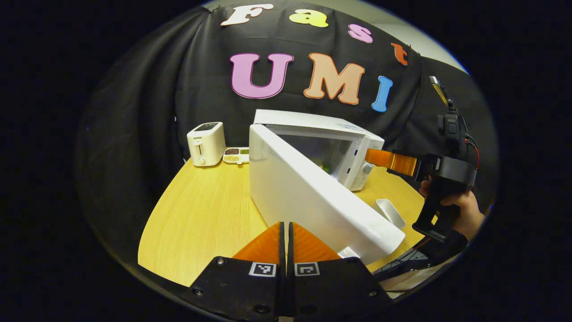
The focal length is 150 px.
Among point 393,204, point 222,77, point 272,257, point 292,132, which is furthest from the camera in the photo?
point 222,77

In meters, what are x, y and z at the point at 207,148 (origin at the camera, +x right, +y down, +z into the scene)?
(-0.307, -0.070, 0.491)

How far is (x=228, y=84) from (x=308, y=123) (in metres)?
0.518

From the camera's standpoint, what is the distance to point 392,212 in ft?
1.197

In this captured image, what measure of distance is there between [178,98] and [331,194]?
2.718 feet

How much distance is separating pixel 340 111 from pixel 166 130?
0.921m

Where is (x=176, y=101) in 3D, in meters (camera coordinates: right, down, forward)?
(-0.572, -0.372, 0.510)

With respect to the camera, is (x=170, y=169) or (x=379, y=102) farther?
(x=379, y=102)

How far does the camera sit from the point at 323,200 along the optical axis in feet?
0.413

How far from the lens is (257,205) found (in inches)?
14.06

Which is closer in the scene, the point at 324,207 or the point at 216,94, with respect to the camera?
the point at 324,207

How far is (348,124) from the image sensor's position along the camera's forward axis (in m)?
0.480

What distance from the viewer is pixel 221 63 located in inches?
19.21

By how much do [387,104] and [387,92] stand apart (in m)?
0.098

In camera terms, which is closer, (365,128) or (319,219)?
(319,219)

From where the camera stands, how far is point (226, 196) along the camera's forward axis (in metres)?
0.406

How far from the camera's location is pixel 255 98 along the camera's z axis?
2.044 ft

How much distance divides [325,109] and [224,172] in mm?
594

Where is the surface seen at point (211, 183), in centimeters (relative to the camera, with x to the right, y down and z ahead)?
(-26.2, 7.4, 45.0)

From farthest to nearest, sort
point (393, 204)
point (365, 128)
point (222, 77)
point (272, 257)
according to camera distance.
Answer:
point (365, 128), point (222, 77), point (393, 204), point (272, 257)

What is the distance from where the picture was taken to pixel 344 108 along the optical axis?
0.678 meters

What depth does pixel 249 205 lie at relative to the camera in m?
0.387

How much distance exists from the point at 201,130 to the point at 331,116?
0.638m
